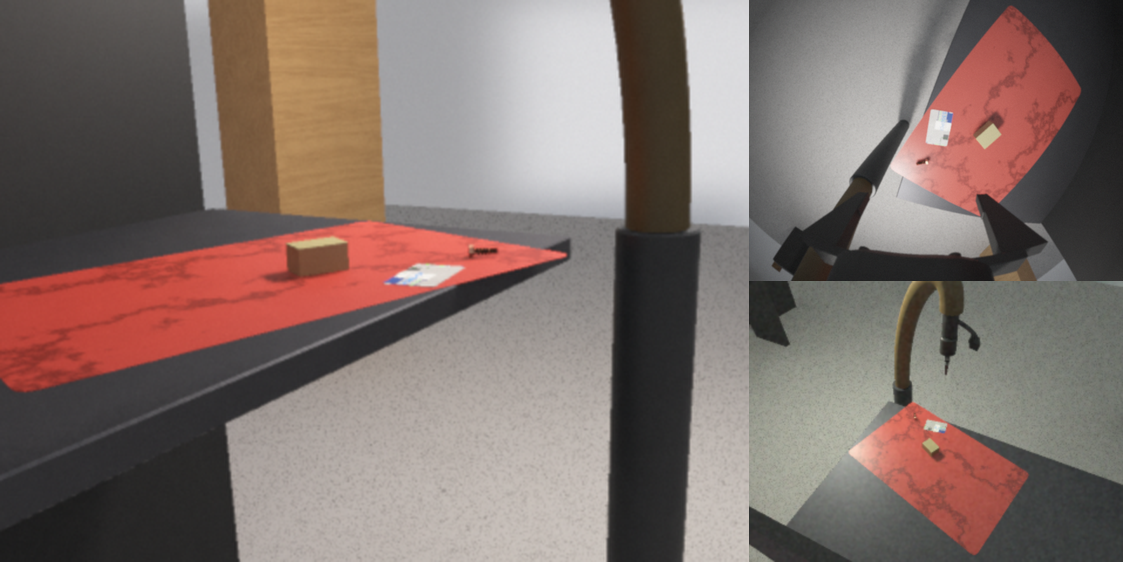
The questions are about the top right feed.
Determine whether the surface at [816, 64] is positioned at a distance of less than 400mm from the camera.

no

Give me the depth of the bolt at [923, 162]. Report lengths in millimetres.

The depth is 402mm.

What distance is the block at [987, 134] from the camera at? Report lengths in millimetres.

The depth is 360mm.

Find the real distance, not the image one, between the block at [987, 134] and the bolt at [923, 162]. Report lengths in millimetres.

175mm

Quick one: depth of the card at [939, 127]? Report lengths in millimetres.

Estimated at 382mm.

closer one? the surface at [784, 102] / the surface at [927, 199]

Going with the surface at [927, 199].

